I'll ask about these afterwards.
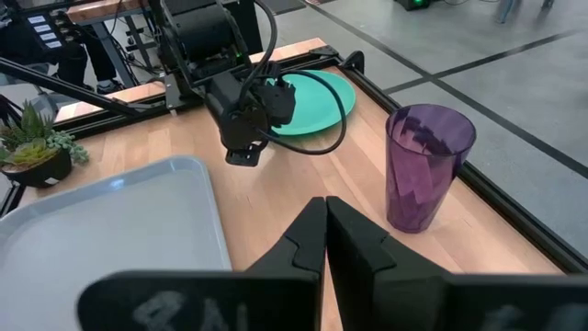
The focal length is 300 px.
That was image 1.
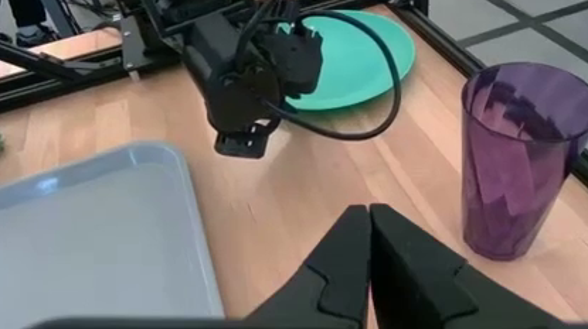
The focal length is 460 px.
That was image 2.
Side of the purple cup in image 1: right.
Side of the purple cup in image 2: right.
